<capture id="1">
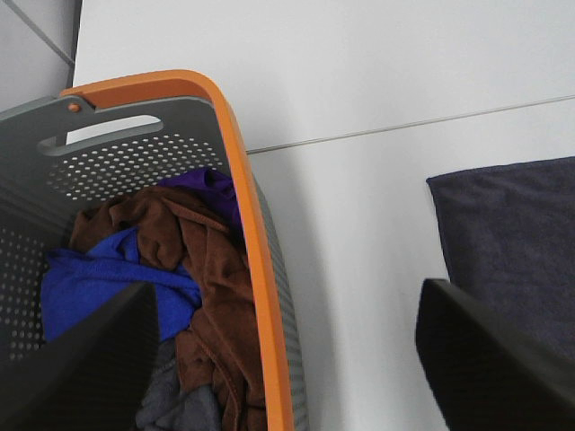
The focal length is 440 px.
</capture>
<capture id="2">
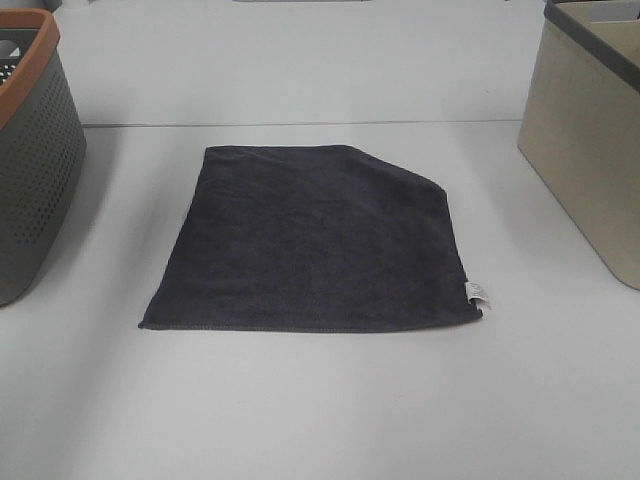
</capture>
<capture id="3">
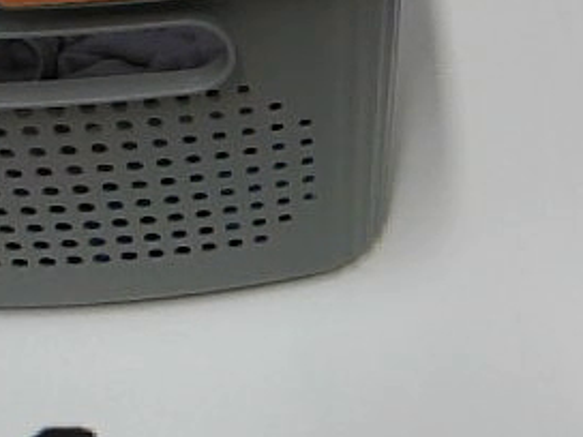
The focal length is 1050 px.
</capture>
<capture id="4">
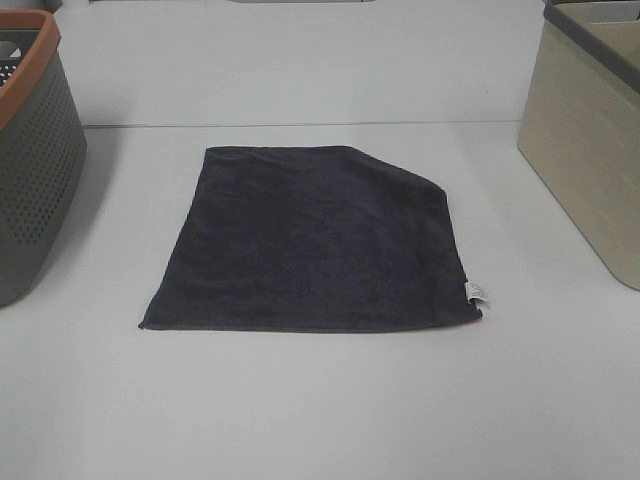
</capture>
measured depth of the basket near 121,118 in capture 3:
36.5 centimetres.
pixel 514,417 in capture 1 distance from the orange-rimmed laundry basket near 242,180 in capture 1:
24.0 centimetres.
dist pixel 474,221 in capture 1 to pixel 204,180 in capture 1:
27.9 centimetres.
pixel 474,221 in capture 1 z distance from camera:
45.0 centimetres.
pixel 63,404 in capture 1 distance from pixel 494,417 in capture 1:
7.5 centimetres.
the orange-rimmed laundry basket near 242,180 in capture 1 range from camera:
30.1 centimetres.
